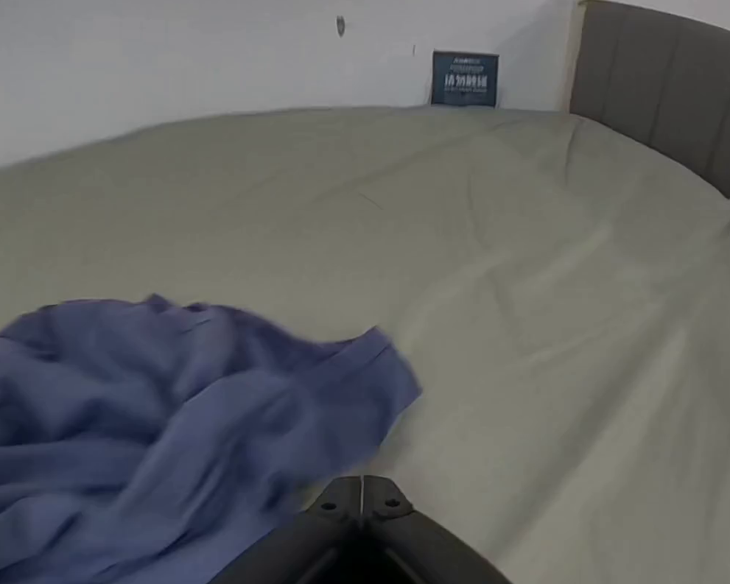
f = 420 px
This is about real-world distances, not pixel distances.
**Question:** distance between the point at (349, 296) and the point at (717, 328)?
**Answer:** roughly 36.3 cm

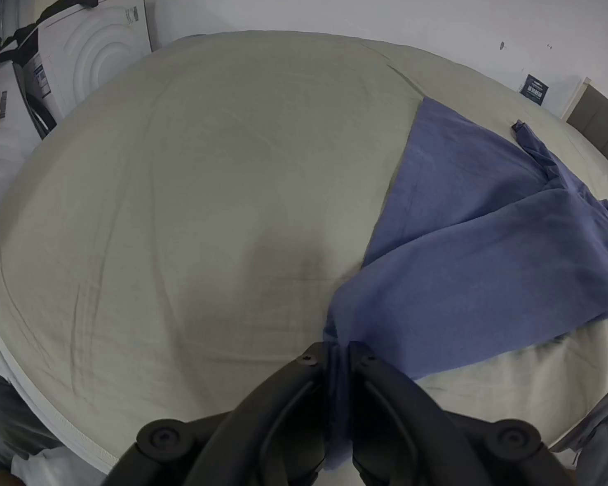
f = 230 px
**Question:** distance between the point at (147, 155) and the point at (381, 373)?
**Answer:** roughly 28.7 cm

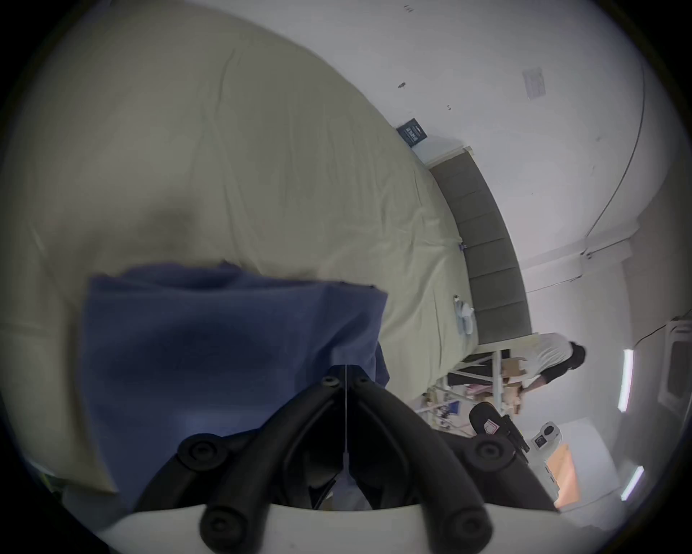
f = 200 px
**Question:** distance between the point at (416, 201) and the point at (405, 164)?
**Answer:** roughly 19.0 cm

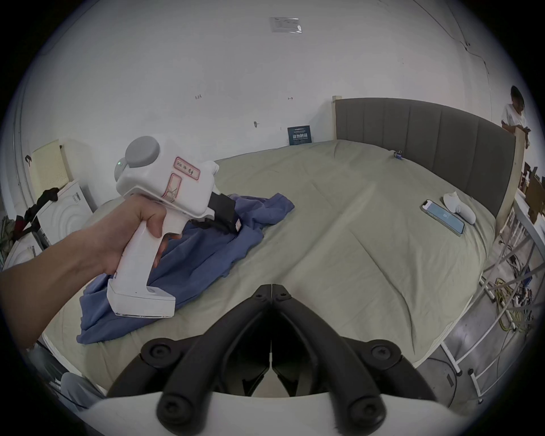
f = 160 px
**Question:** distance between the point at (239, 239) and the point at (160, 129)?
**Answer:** roughly 109.2 cm

